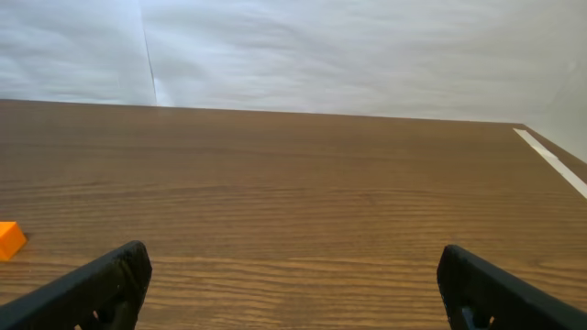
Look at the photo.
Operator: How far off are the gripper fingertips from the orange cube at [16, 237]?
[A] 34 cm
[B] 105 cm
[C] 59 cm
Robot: A
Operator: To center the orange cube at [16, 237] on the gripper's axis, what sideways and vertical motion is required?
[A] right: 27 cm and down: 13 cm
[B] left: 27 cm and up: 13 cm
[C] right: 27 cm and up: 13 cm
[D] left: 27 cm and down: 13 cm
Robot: D
